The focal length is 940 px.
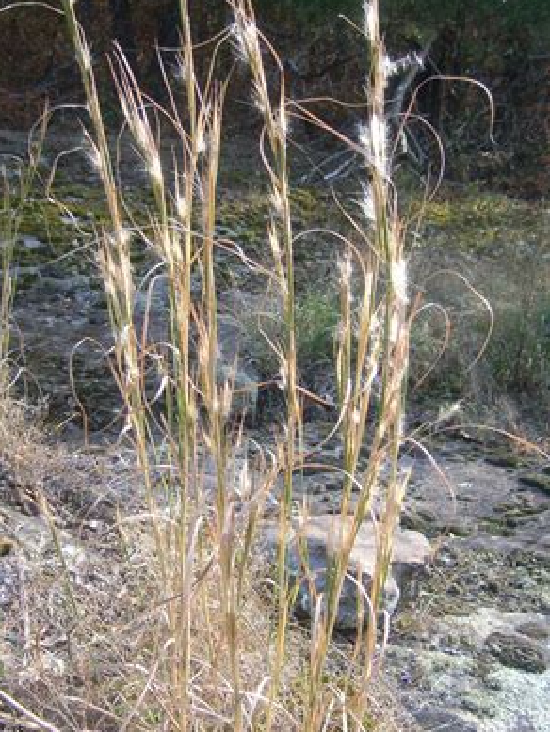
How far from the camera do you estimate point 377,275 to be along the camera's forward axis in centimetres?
120

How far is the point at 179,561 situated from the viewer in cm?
131

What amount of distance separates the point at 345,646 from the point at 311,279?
3.56 m

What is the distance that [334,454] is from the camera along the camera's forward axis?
10.9 feet

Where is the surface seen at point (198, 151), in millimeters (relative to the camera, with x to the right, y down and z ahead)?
(-94, -264, 1171)

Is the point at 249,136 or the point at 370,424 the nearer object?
the point at 370,424

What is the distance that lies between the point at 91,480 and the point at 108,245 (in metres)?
1.54

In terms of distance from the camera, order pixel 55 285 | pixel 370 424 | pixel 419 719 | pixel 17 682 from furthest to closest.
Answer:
pixel 55 285
pixel 370 424
pixel 419 719
pixel 17 682

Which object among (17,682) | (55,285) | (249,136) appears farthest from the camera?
(249,136)

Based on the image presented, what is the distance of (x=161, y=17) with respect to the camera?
418 inches

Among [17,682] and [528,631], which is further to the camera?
[528,631]

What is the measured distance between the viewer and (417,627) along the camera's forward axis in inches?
87.9

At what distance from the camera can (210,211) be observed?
1156 millimetres

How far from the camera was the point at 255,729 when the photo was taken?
4.42ft

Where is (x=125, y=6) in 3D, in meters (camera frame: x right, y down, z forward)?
(-1.64, -3.93, 10.46)

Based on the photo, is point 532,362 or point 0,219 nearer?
point 532,362

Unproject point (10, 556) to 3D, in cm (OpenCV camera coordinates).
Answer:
(-64, 46, 225)

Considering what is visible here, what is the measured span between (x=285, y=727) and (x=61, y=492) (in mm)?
1348

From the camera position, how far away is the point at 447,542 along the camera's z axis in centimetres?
271

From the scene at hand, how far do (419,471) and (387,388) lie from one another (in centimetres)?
218

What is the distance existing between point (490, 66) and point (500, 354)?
6583 millimetres

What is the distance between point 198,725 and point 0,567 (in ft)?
3.42

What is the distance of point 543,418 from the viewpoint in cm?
373
